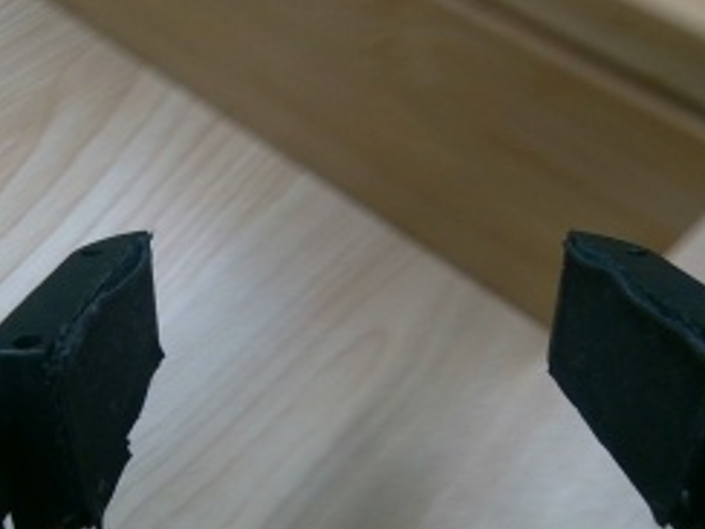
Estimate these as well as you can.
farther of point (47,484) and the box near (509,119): the box near (509,119)
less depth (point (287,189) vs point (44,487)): point (44,487)
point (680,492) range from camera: 7 cm
